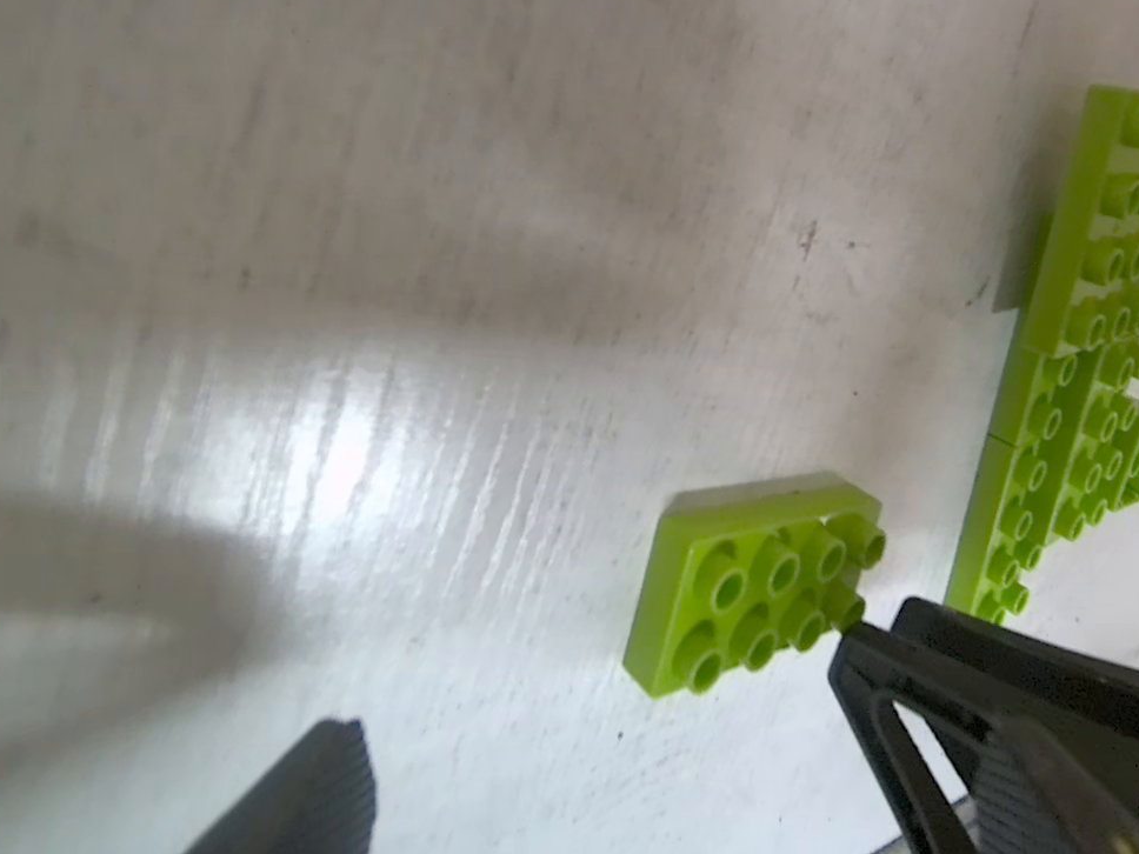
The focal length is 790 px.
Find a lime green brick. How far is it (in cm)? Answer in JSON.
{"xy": [755, 566], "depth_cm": 15.9}
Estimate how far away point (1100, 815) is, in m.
0.08
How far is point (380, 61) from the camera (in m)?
0.09
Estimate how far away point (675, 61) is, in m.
0.12
